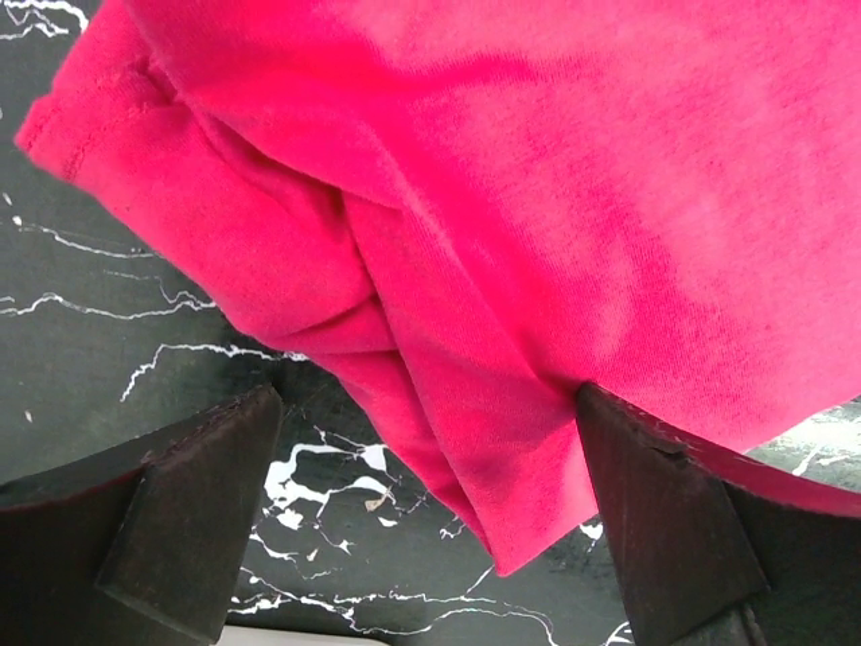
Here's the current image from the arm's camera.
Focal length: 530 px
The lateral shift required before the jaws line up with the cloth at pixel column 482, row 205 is 13 mm to the right.
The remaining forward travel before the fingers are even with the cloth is 17 mm.
